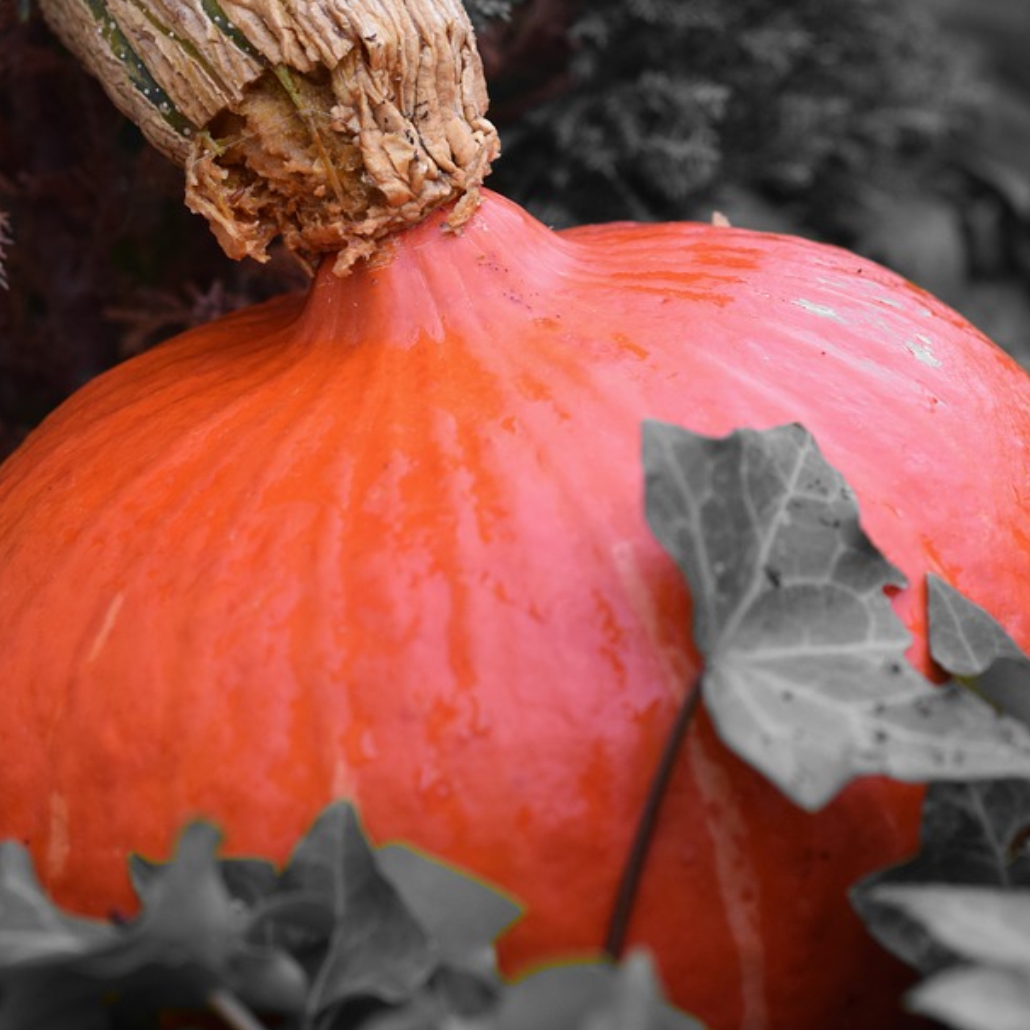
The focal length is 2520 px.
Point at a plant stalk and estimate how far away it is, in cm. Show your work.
Pixel: (651, 819)
Edges: (606, 954), (703, 666)
Apparent span = √((703 − 606)² + (954 − 666)²) = 304 px
Real span ≈ 4.6 cm
Depth = focal length × real span / apparent span = 2520 × 4.6 / 304 = 38.1 cm
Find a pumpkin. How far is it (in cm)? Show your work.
Pixel: (441, 496)
Edges: (50, 7), (903, 976)
Apparent span = √((903 − 50)² + (976 − 7)²) = 1291 px
Real span ≈ 21.3 cm
Depth = focal length × real span / apparent span = 2520 × 21.3 / 1291 = 41.6 cm
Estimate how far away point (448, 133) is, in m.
0.433
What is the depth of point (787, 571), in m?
0.390
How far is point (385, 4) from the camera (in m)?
0.419
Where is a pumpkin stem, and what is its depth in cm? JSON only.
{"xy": [269, 38], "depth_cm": 41.8}
